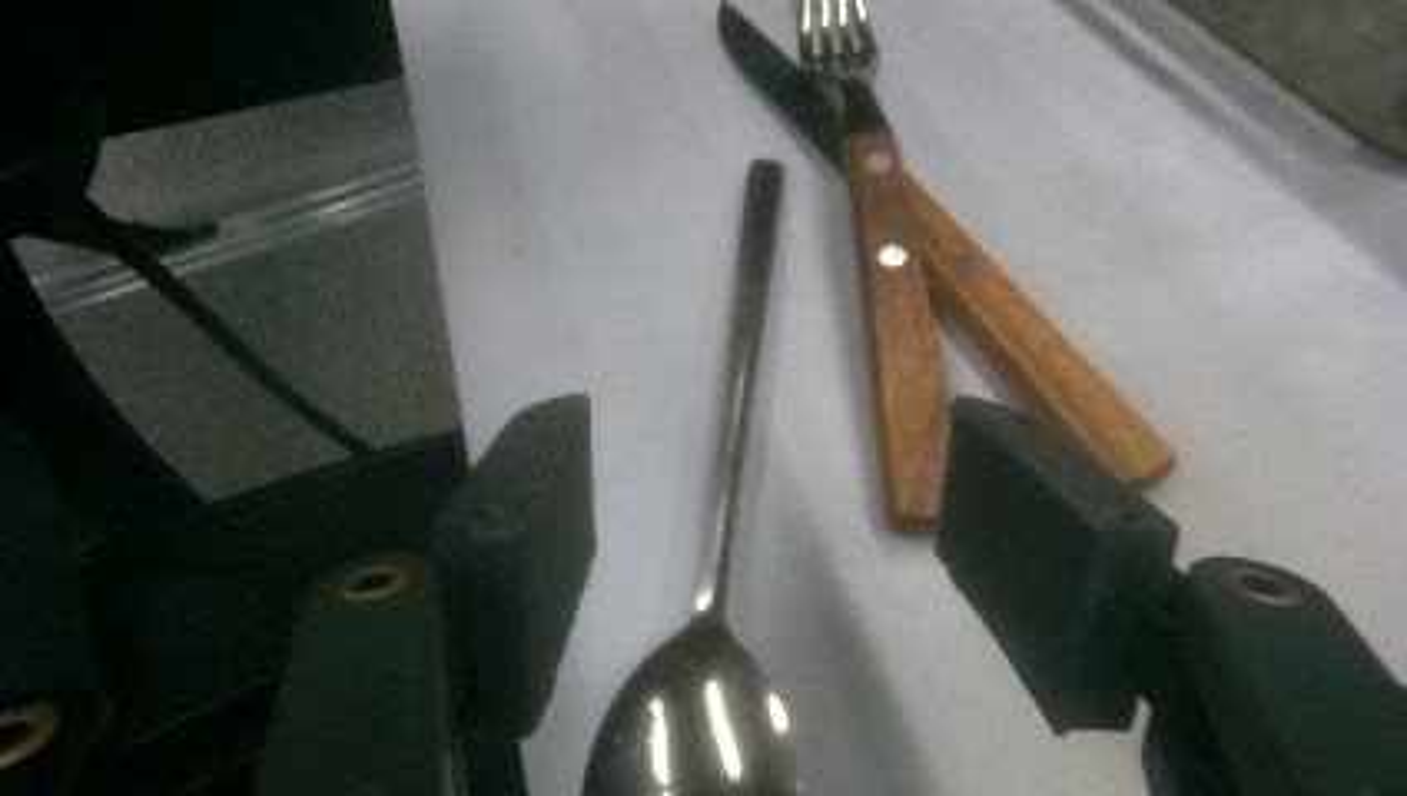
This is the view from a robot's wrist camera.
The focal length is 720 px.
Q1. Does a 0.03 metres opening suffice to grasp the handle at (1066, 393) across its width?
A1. Yes.

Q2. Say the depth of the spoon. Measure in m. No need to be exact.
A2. 0.12

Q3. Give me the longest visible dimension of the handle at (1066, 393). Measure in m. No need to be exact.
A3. 0.07

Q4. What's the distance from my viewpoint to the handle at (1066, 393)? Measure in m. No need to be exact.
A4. 0.15

